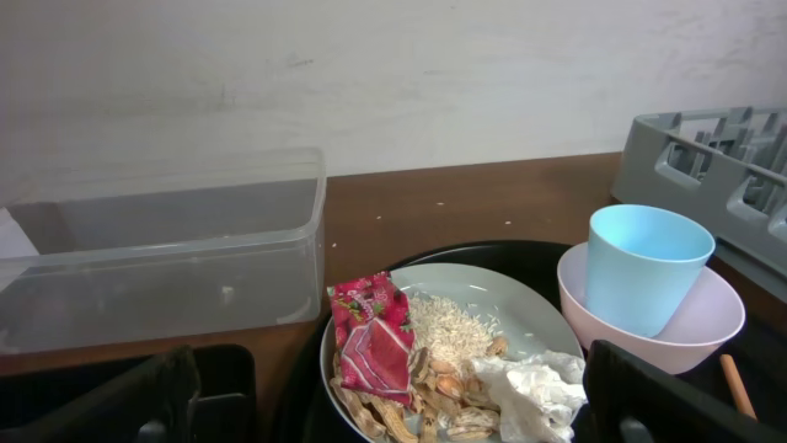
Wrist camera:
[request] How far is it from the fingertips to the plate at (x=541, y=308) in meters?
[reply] About 0.267 meters.
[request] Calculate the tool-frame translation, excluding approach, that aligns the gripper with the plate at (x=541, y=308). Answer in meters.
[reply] Right by 0.122 meters; down by 0.137 meters.
